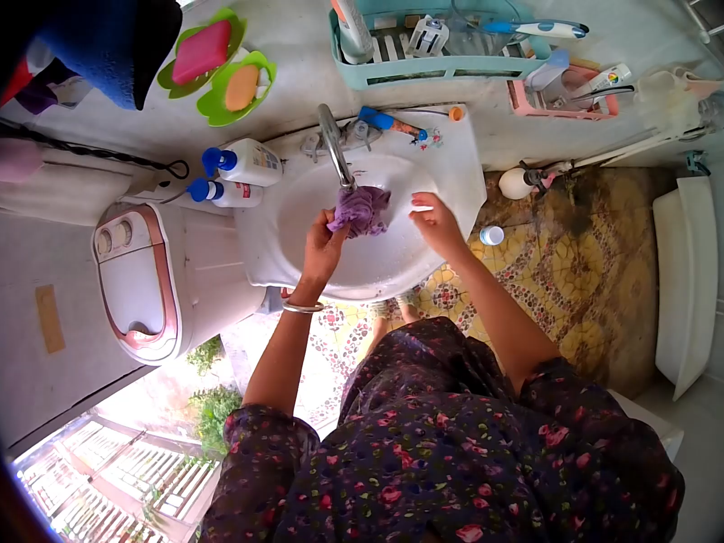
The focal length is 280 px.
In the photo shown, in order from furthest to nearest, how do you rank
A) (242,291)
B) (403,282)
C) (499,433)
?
1. (242,291)
2. (403,282)
3. (499,433)

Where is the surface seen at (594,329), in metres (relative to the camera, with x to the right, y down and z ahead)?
(1.503, 0.392, 1.321)

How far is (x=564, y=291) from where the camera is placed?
133.4cm

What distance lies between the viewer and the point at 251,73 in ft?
0.90

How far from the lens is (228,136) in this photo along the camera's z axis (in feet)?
1.73

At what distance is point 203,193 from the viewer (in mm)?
418

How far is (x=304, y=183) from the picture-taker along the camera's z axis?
613 millimetres

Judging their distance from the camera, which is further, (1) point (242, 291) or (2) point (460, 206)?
(1) point (242, 291)

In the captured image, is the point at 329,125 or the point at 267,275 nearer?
the point at 329,125

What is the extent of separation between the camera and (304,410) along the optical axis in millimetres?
1519

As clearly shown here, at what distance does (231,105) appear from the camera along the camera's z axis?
0.28 metres

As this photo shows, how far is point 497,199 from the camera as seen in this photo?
132.8cm

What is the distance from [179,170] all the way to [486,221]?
1.34m

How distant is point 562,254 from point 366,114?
143.1 cm

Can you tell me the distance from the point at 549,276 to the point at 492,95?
122.3cm

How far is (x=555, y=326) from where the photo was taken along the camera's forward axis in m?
1.35

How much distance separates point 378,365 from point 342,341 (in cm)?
71.0

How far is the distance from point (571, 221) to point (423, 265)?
131.7 centimetres

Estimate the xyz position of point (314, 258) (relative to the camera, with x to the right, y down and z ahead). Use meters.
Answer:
(-0.072, -0.019, 0.424)

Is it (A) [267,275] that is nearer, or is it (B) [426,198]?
(B) [426,198]

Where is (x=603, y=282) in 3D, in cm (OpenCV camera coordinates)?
(155.1, 7.9, 129.9)

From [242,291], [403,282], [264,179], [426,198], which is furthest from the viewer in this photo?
[242,291]

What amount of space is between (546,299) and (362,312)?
1056 millimetres
